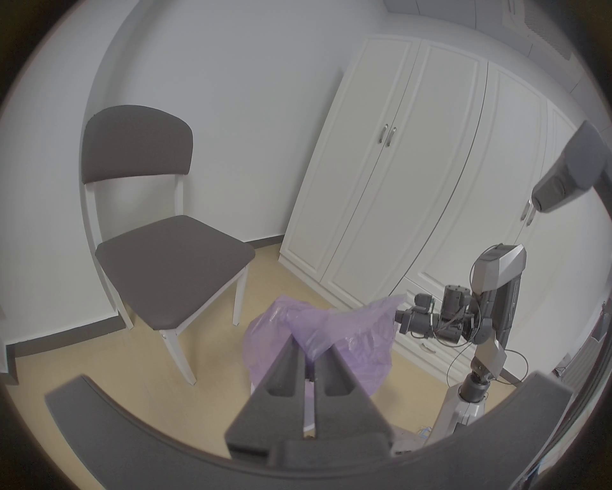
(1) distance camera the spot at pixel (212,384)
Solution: 448 millimeters
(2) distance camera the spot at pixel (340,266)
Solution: 988 millimeters
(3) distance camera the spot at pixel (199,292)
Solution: 318 millimeters
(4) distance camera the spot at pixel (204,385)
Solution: 433 millimeters
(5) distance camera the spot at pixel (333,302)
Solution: 1067 millimeters
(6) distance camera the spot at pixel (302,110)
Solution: 916 millimeters
